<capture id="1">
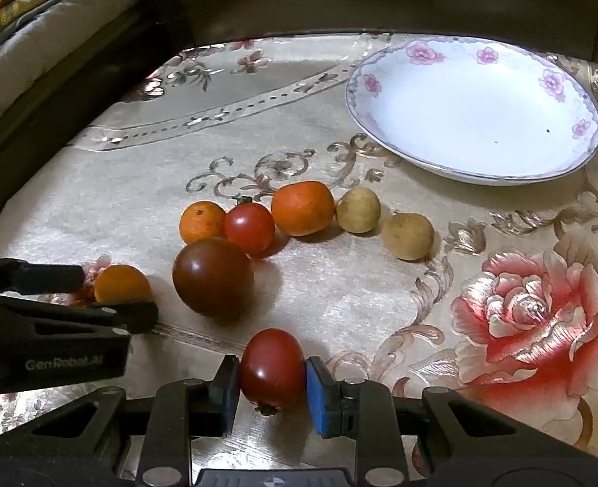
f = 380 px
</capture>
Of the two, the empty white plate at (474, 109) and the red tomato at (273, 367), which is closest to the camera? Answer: the red tomato
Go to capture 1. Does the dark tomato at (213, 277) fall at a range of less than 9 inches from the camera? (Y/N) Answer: Y
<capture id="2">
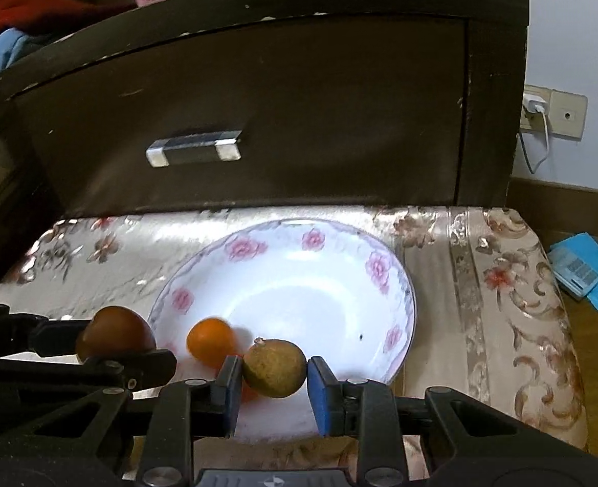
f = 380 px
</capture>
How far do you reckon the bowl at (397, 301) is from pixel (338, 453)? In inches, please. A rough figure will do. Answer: 4 inches
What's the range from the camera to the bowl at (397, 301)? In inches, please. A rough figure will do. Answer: 9 inches
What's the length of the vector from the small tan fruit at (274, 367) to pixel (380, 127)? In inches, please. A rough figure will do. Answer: 8 inches
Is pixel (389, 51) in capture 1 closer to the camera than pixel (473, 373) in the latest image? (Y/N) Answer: N
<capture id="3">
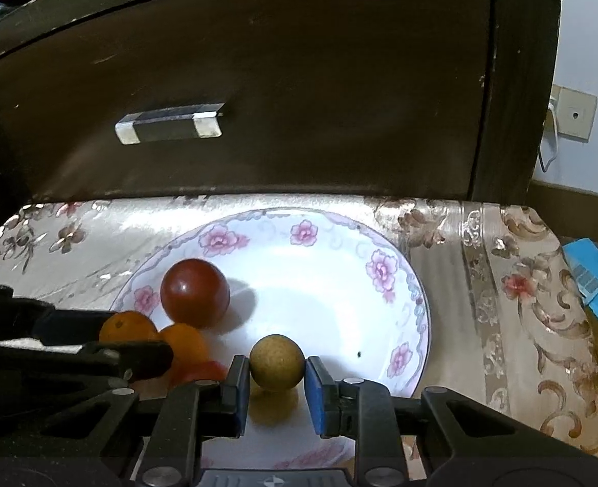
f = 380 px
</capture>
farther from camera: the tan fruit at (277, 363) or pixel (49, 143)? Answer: pixel (49, 143)
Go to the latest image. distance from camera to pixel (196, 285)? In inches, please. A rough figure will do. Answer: 8 inches
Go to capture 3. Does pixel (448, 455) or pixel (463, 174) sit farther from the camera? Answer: pixel (463, 174)
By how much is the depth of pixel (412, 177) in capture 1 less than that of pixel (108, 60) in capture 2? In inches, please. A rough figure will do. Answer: 2 inches
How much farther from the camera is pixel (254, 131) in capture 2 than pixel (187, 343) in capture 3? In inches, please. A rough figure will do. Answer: 5 inches
